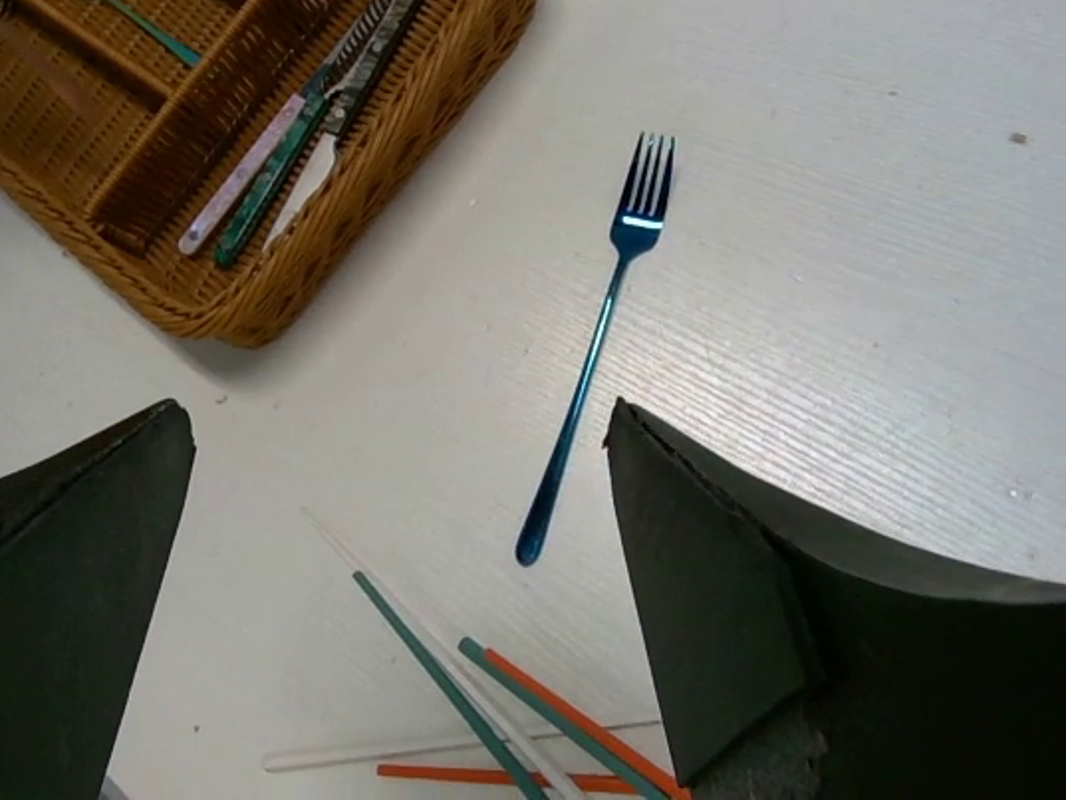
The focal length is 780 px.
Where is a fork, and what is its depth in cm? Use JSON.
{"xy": [644, 199], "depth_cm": 38.8}
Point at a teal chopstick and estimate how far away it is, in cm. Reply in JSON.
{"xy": [467, 646], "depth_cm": 35.0}
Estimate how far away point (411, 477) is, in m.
0.39
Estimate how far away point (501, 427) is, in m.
0.38
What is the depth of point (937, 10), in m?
0.37
